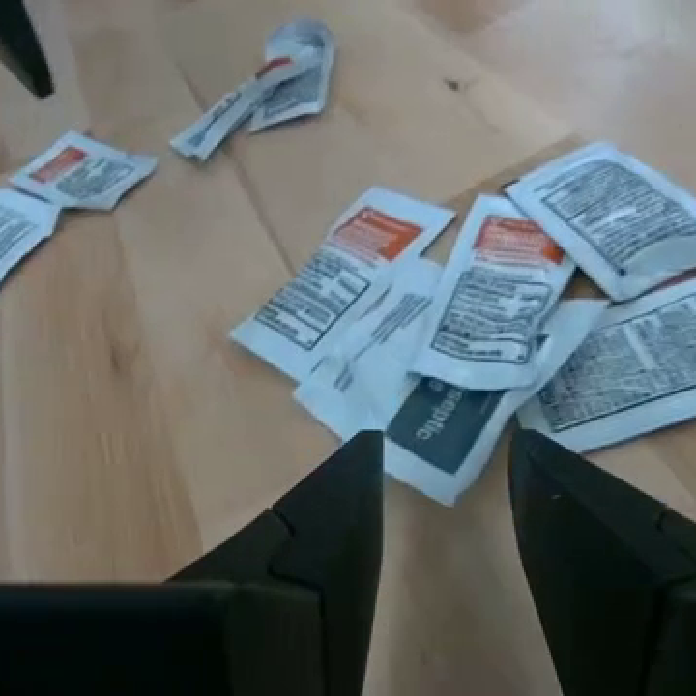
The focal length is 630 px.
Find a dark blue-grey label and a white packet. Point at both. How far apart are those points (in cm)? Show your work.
Dark blue-grey label: pixel (437, 424), depth ≈ 13.0 cm
White packet: pixel (623, 219), depth ≈ 14.8 cm
Offset in the image plane ≈ 6.5 cm
Depth offset = 14.8 − 13.0 = 1.8 cm
Total distance = √(offset in the image plane² + depth offset²) = √(6.5² + 1.8²) = 6.7 cm
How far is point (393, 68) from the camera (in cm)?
22.5
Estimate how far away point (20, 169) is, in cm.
25.5
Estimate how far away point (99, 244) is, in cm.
20.7
